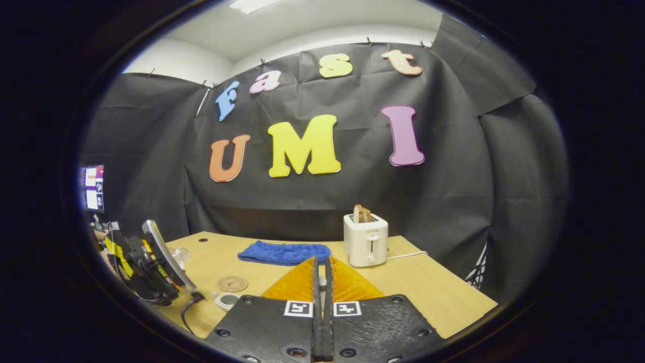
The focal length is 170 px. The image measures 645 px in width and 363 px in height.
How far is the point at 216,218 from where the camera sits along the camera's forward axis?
2.725ft

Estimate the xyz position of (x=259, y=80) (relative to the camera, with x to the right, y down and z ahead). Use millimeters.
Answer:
(-463, -847, 922)

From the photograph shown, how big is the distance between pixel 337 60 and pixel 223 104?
0.911 metres

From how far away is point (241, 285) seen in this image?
0.340 meters

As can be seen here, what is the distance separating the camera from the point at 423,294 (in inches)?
9.68

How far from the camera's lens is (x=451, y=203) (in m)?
0.554

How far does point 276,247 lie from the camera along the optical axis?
0.620m

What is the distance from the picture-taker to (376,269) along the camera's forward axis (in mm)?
427

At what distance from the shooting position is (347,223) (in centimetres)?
54.5

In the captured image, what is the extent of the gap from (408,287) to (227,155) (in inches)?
43.14

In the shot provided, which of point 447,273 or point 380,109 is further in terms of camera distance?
point 380,109

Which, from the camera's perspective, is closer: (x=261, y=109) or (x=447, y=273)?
(x=447, y=273)

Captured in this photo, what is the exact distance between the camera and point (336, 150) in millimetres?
730

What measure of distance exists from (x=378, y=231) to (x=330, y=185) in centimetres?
33.5

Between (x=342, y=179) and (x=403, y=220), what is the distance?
1.163 feet

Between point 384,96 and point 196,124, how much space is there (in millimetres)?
1386

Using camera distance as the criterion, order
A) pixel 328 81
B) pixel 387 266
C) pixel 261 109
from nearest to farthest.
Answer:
1. pixel 387 266
2. pixel 328 81
3. pixel 261 109

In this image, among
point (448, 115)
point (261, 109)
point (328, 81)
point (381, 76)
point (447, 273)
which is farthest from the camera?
point (261, 109)

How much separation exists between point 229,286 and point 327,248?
39.4 cm

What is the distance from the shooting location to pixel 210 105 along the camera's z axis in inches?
39.06

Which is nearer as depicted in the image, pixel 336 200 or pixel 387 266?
pixel 387 266

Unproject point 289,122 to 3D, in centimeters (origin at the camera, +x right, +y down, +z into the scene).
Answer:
(-17.7, -35.2, 80.7)

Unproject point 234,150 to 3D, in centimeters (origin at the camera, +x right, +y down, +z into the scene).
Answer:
(-52.2, -21.0, 85.9)
